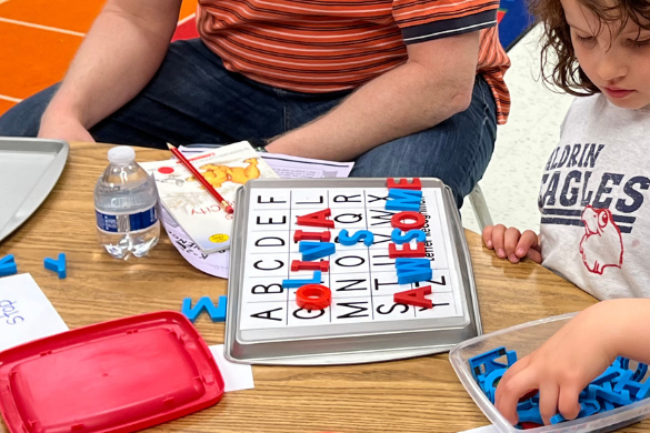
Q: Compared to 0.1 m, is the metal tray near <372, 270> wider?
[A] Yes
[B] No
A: [A] Yes
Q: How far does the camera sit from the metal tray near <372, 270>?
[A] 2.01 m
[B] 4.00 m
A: [A] 2.01 m
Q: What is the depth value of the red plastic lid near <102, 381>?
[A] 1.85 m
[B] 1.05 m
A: [A] 1.85 m
